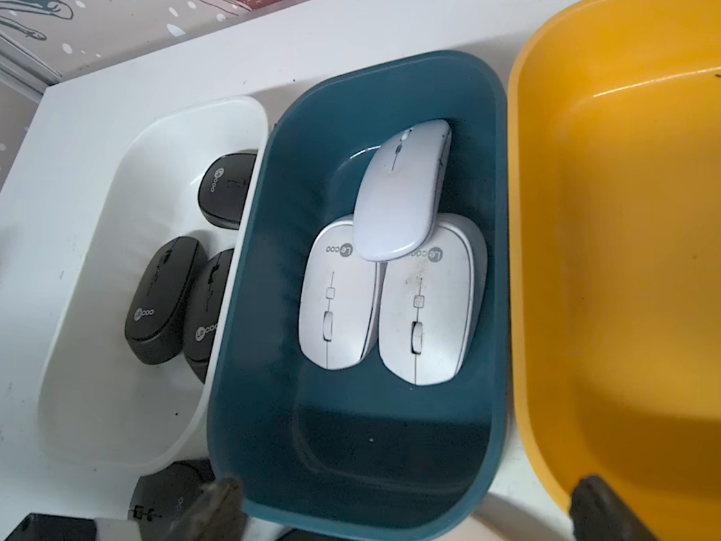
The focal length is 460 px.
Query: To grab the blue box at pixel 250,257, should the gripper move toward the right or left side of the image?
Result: left
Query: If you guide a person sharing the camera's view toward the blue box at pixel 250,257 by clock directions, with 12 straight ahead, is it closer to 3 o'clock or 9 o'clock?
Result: 9 o'clock
